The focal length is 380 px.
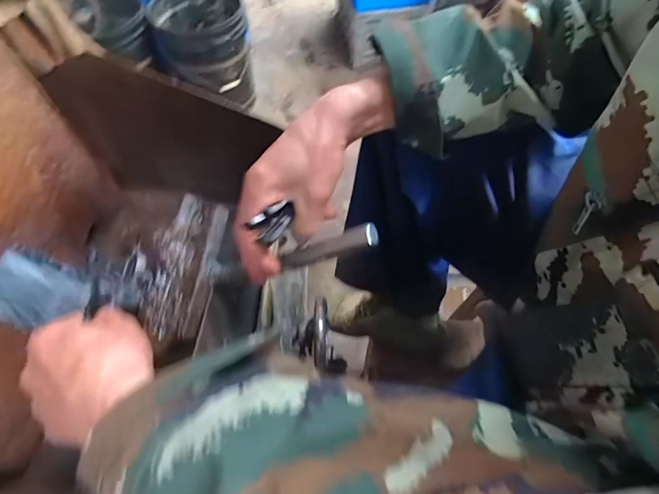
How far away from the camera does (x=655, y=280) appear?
0.644ft

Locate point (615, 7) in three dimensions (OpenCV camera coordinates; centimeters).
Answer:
(20.5, -17.2, 27.5)

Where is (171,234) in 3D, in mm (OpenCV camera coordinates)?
(-167, -13, 405)

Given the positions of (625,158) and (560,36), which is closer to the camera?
(625,158)

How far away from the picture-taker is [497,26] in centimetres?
32.5

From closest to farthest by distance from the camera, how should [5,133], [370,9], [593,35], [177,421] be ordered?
[177,421] → [593,35] → [5,133] → [370,9]

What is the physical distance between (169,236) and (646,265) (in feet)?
1.284

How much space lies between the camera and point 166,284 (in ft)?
1.236

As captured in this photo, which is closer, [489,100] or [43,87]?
[489,100]

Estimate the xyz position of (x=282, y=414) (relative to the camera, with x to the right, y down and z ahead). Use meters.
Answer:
(-0.024, 0.088, 0.201)

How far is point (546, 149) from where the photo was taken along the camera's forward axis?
1.286 feet

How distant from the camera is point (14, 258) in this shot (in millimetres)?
409

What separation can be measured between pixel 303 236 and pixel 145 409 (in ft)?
0.596

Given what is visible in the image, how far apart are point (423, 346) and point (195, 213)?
0.489m

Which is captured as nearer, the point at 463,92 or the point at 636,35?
the point at 636,35

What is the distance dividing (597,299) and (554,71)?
7.49 inches

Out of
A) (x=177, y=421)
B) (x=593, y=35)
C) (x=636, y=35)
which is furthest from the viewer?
(x=593, y=35)

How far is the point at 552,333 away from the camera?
0.293m

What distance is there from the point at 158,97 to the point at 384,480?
0.436 m

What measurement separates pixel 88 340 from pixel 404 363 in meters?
0.568

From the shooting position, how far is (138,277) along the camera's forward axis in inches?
14.59

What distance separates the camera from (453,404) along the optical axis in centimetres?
22.8

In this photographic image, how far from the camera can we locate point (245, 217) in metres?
0.313
